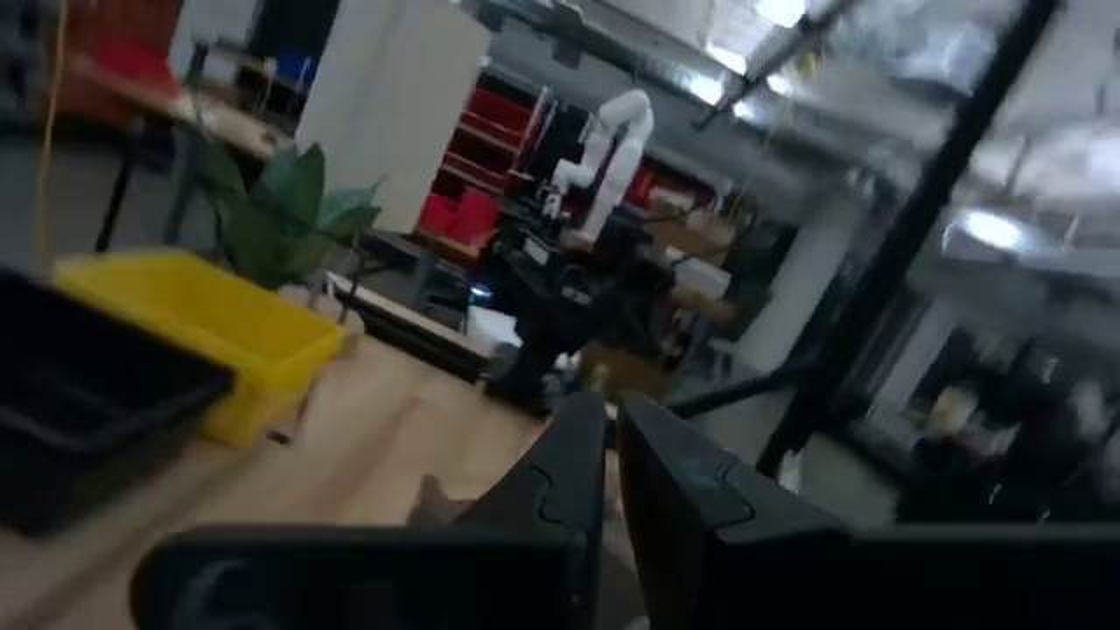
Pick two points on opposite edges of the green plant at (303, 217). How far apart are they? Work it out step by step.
Physical size: about 12.7 cm
Edges: (214, 210), (371, 223)
Apparent size = sqrt((371 - 214)^2 + (223 - 210)^2) = 158 px
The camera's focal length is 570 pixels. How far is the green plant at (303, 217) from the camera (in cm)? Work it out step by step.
Distance from the camera = focal length * physical size / apparent size = 570 * 12.7 / 158 = 45.8 cm
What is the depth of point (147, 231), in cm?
286.6
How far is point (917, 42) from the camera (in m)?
3.745
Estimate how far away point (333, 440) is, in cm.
52.6
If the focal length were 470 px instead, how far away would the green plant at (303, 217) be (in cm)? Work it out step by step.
Distance from the camera = focal length * physical size / apparent size = 470 * 12.7 / 158 = 37.8 cm
